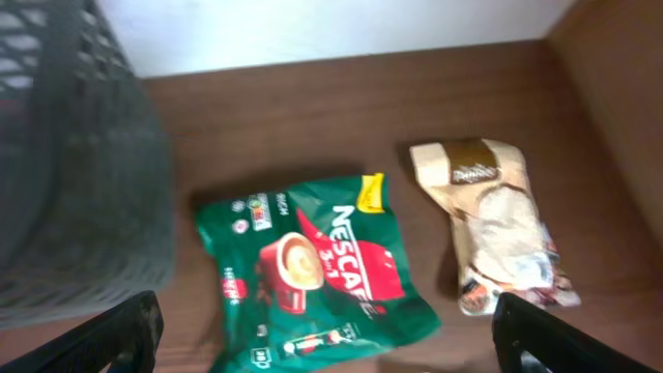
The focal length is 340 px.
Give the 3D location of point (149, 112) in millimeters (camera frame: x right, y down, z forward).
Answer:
(-195, -80, 365)

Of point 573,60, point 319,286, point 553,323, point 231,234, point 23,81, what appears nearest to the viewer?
point 553,323

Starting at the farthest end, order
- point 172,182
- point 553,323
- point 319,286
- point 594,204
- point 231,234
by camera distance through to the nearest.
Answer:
point 594,204, point 172,182, point 231,234, point 319,286, point 553,323

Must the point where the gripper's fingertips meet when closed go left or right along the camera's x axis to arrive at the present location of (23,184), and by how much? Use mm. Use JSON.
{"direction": "left", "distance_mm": 136}

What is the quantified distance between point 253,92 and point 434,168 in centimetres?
29.0

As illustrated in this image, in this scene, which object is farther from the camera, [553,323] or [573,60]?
[573,60]

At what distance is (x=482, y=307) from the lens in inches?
14.93

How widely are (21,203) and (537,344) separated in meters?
0.196

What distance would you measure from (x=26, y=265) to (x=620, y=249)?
59.0 centimetres

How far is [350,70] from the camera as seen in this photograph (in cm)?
53.5

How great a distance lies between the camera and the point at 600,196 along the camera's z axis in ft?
1.505

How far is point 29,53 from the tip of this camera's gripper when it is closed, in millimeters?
206

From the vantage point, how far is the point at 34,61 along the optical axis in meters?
0.174

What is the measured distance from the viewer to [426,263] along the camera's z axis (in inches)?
16.39

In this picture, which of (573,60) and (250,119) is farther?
(573,60)

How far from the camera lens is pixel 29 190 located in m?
0.148

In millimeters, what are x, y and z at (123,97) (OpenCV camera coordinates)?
(-179, -76, 291)

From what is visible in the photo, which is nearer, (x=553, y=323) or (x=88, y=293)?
(x=553, y=323)

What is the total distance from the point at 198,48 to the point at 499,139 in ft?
1.510

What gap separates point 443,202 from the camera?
42.6 cm

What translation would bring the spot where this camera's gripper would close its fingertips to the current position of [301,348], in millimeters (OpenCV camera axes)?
(-23, 111, 204)

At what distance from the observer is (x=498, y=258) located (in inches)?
15.52

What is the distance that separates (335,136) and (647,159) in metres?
0.420

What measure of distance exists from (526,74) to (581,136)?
0.129 metres

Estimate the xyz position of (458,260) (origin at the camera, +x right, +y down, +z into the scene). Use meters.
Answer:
(0.161, 0.093, 0.417)

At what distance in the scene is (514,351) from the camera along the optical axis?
0.085m

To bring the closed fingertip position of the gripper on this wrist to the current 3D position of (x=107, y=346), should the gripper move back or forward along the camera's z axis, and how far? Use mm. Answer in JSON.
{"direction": "back", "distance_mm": 23}
